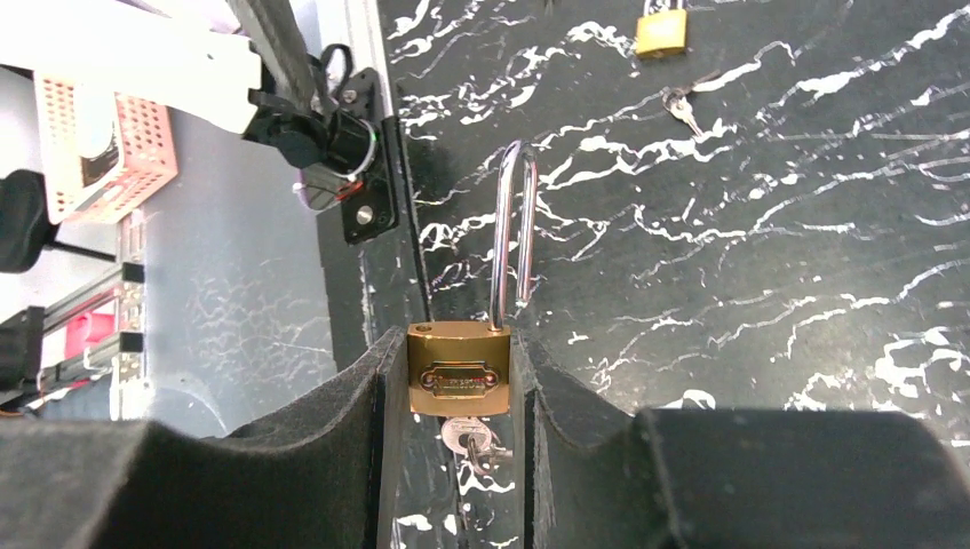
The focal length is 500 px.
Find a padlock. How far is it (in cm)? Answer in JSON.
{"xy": [661, 25], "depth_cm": 38.4}
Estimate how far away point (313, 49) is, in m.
0.625
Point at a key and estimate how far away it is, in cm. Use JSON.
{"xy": [678, 108], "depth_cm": 37.9}
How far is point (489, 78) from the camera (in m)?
0.476
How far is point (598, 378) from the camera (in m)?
0.376
